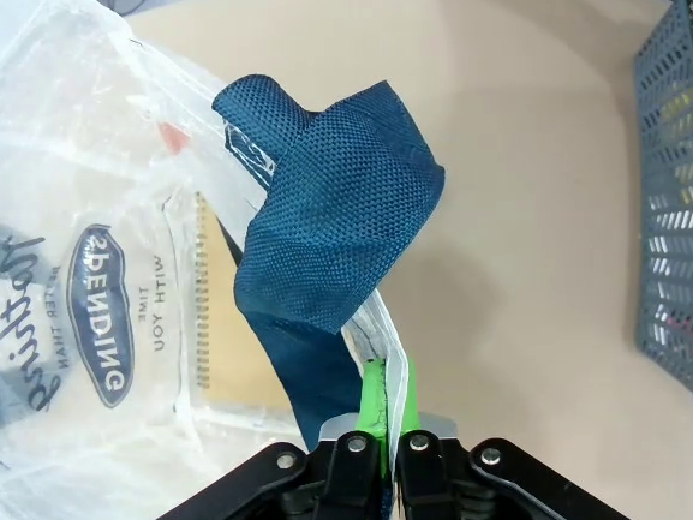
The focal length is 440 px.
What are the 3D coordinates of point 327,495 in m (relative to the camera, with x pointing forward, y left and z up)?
(0.080, 0.004, -0.048)

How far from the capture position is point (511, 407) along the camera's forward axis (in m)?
0.333

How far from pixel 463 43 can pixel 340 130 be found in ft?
0.990

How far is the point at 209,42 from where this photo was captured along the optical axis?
15.77 inches

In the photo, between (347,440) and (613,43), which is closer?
(347,440)

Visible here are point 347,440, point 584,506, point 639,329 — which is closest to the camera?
point 584,506

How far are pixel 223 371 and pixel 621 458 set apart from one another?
373 millimetres

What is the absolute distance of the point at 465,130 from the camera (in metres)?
0.343

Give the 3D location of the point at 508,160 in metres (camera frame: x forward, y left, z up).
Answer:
(0.336, -0.133, 0.083)

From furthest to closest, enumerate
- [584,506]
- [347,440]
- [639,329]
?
[639,329]
[347,440]
[584,506]

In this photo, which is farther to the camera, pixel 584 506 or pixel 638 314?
pixel 638 314

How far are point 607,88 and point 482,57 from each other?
0.380ft

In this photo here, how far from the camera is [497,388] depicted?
33.6cm

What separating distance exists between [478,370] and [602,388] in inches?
4.48

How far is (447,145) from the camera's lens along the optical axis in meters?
0.346

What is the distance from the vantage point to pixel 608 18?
0.311 m

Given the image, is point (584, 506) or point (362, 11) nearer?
point (584, 506)

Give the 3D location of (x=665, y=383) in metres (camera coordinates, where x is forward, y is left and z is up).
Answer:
(0.303, -0.284, -0.107)

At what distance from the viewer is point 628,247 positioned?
314mm

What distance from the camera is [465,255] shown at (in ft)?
1.124

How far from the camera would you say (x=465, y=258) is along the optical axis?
13.49 inches

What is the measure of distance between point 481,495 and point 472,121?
1.036ft

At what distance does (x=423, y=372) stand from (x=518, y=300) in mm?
98
